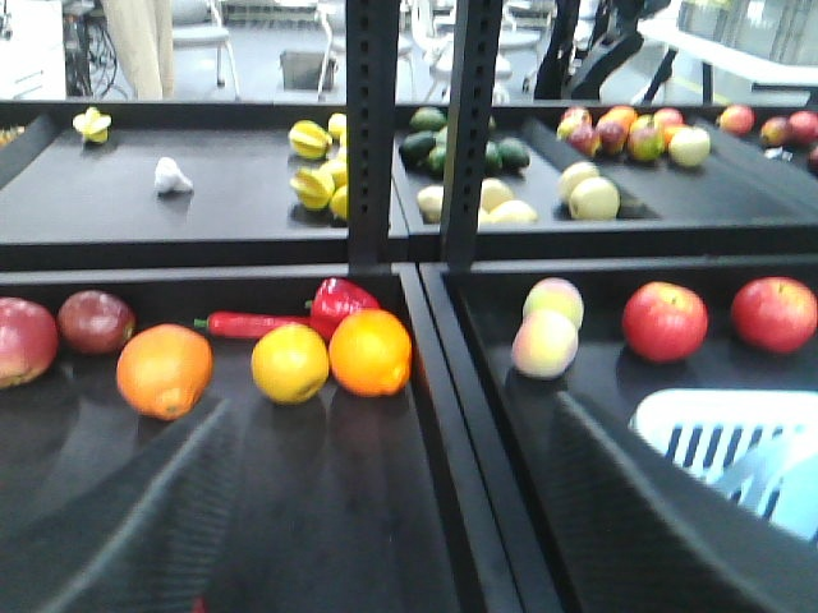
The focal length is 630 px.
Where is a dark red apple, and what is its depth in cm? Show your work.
Pixel: (97, 322)
Opposite edges: (96, 290), (96, 354)
Span in the image = 354 - 290 = 64 px
Physical span ≈ 7.6 cm
Depth = focal length · physical span / span in the image = 630 · 7.6 / 64 = 74.8 cm
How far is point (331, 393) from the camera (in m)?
0.73
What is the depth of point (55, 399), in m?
0.70
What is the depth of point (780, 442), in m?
0.36
